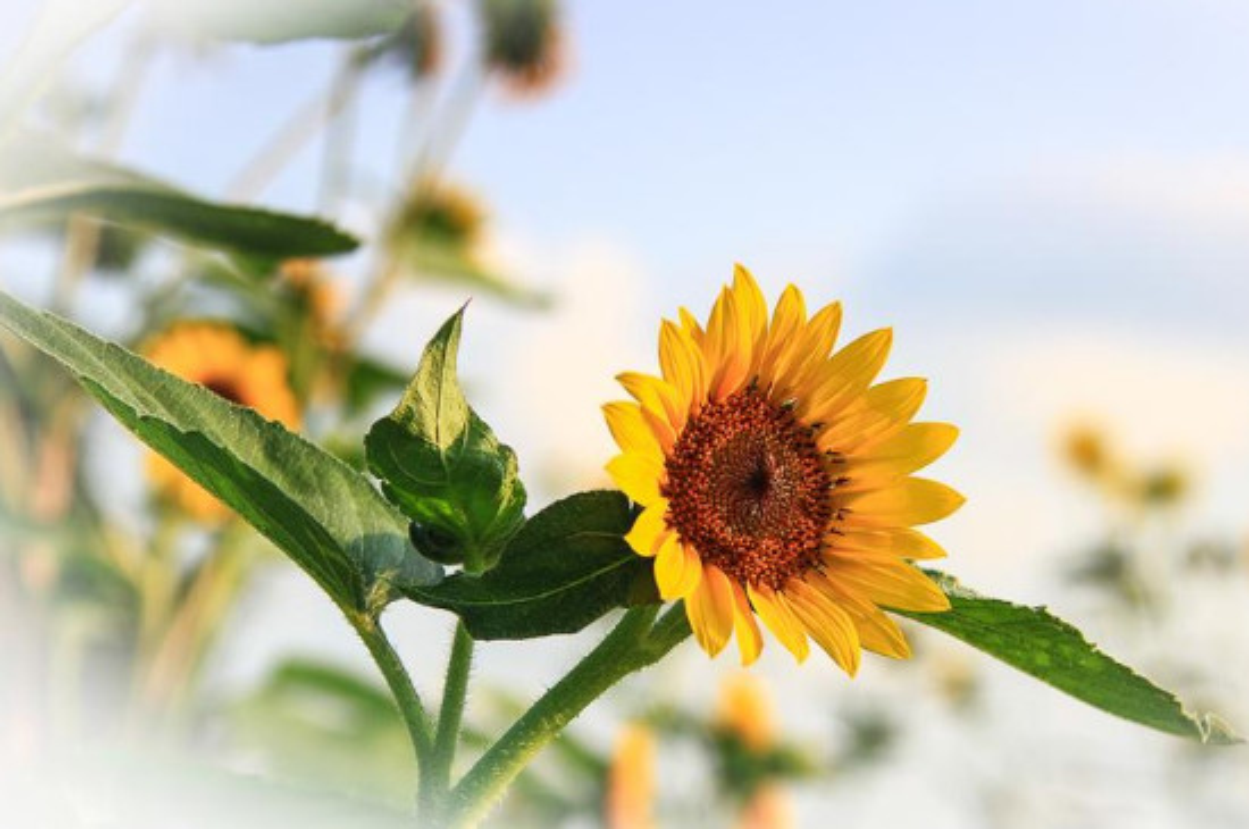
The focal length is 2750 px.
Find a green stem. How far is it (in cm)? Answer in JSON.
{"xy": [448, 725], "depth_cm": 69.1}
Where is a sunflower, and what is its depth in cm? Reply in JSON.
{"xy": [782, 480], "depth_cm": 79.7}
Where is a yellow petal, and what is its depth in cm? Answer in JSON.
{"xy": [902, 505], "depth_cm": 78.0}
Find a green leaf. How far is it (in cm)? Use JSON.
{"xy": [448, 464], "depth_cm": 70.1}
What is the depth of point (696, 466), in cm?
79.8
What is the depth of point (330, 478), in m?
0.701
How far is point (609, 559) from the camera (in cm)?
71.4
